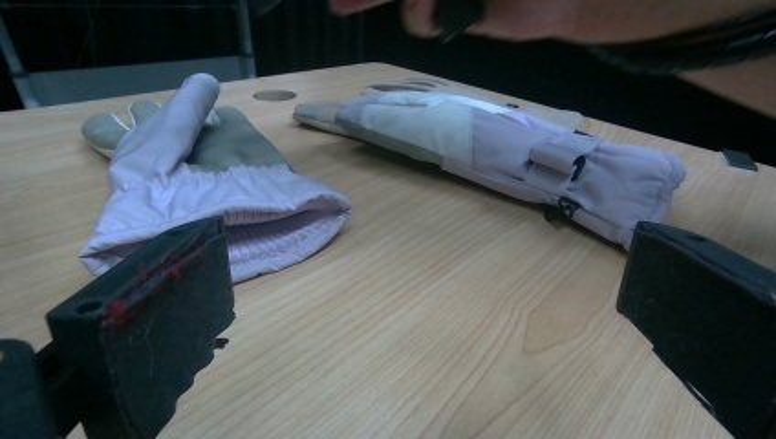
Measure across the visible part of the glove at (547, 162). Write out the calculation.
True span: about 23.0 cm
Edge pixels: (367, 94), (667, 208)
Apparent span = sqrt((667 - 367)^2 + (208 - 94)^2) = 321 px
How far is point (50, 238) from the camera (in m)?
0.212
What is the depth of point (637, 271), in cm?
8.2
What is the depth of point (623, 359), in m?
0.165
